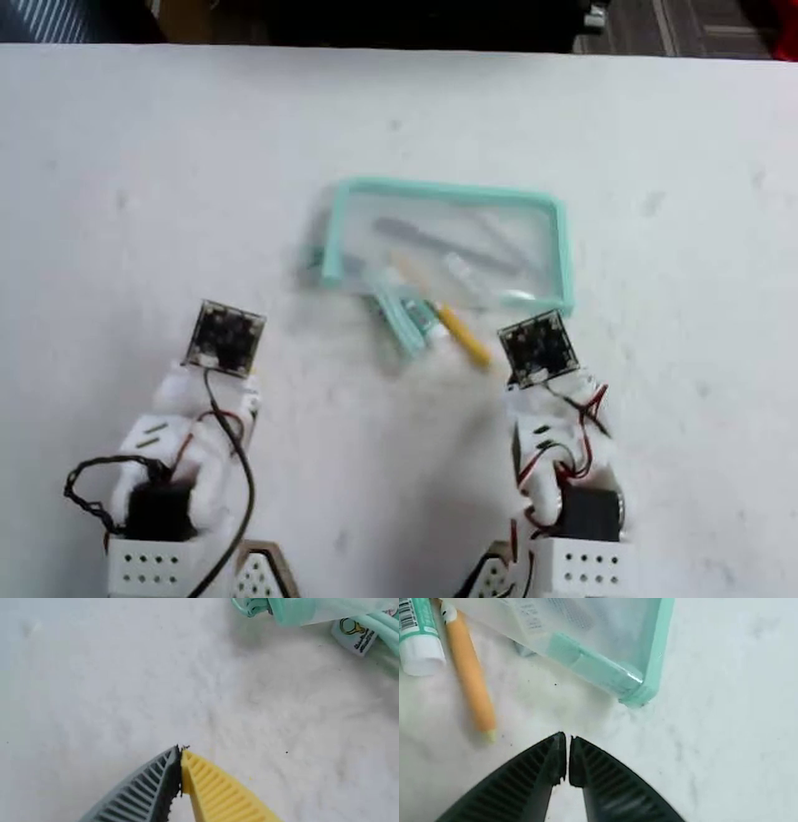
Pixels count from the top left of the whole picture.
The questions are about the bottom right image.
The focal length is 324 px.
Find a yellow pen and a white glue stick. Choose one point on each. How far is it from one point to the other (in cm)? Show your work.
Yellow pen: pixel (470, 678), depth ≈ 16.3 cm
White glue stick: pixel (412, 626), depth ≈ 15.2 cm
Difference in the image plane ≈ 3.3 cm
Depth difference = 16.3 − 15.2 = 1.1 cm
Total distance = √(difference in the image plane² + depth difference²) = √(3.3² + 1.1²) = 3.5 cm
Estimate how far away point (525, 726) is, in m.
0.170
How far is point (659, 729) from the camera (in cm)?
19.9
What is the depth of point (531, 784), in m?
0.102
